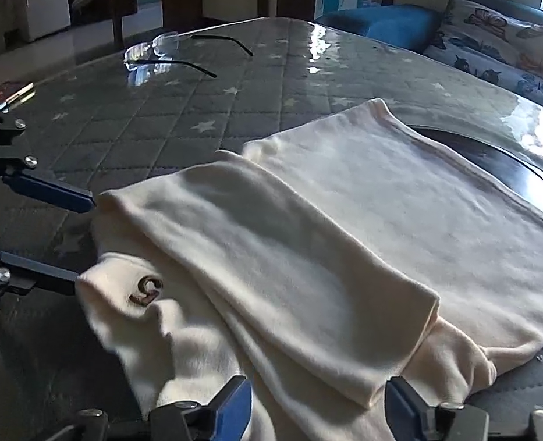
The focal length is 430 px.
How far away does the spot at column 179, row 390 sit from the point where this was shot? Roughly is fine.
Around 18 cm
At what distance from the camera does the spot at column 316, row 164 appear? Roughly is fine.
Around 37 cm
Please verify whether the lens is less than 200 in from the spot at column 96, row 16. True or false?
True
